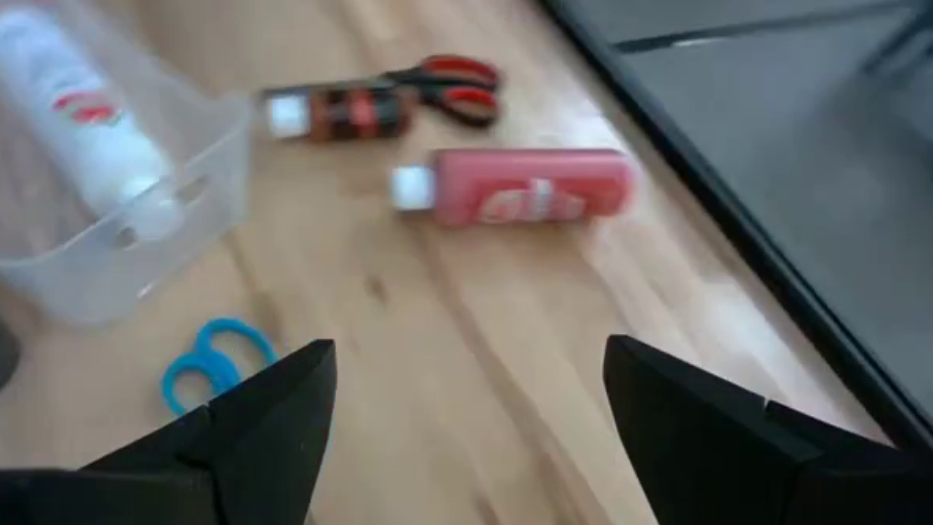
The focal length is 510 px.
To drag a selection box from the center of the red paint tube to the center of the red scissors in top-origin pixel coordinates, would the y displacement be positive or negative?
Negative.

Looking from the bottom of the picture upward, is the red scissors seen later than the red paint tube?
Yes.

